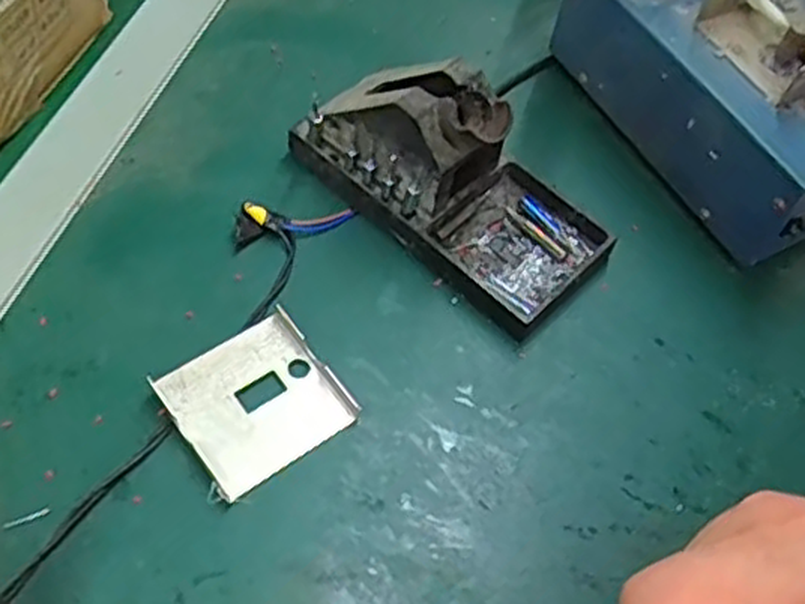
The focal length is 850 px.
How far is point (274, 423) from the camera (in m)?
0.369
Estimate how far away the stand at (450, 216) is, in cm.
41.7
